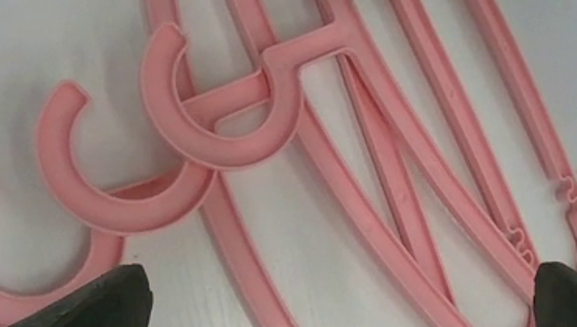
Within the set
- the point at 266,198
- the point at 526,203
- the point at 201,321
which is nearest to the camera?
the point at 201,321

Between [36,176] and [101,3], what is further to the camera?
[101,3]

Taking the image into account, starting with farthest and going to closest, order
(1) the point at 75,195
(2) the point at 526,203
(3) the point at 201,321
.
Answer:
(2) the point at 526,203 → (3) the point at 201,321 → (1) the point at 75,195

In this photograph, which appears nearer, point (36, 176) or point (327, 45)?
point (36, 176)

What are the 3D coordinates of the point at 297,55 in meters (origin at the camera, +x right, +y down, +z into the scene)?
(0.006, -0.055, 0.348)

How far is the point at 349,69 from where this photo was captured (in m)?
0.36

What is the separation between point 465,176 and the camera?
1.268 feet

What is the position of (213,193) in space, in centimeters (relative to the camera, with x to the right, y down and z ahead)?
(-3.5, 1.5, 32.8)

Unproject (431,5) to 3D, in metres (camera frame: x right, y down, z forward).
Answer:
(0.086, -0.093, 0.397)

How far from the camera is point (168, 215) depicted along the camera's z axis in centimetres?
30.2

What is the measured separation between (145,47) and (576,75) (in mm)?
279

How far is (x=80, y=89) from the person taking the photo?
315 millimetres

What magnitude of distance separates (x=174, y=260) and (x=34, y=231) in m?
0.06

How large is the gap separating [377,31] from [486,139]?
0.294ft

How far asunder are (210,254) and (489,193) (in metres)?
0.17

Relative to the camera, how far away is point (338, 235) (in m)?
0.35

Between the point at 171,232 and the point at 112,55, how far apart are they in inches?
3.47

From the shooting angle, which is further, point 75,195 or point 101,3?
point 101,3

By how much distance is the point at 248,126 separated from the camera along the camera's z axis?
13.29 inches

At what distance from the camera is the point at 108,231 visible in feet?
0.97

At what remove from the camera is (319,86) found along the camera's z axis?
36.3cm

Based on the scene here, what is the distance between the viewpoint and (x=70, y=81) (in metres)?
0.31

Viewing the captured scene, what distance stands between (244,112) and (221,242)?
65 millimetres
